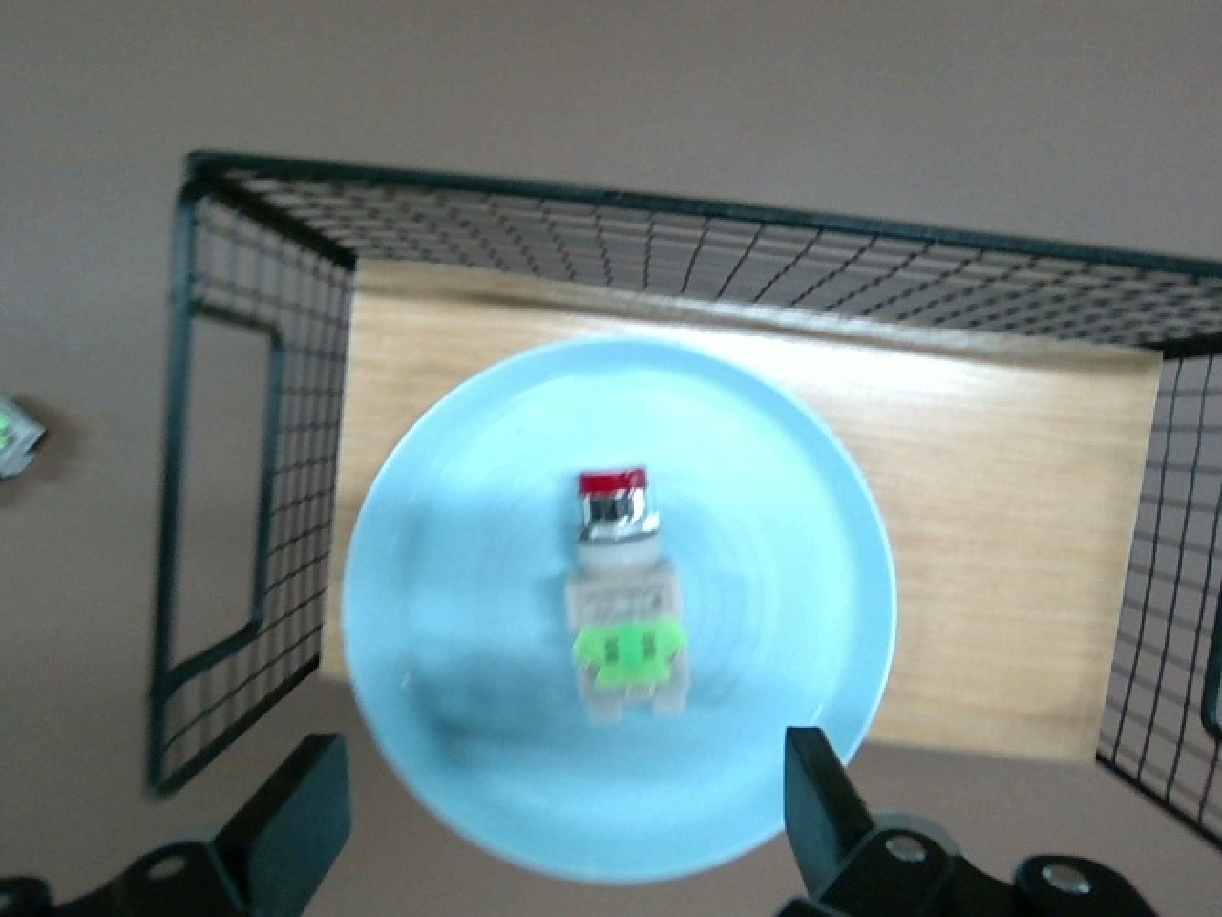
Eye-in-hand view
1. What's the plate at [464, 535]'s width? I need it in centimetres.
roughly 18.2 cm
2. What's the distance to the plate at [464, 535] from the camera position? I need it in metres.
That's 0.264 m.
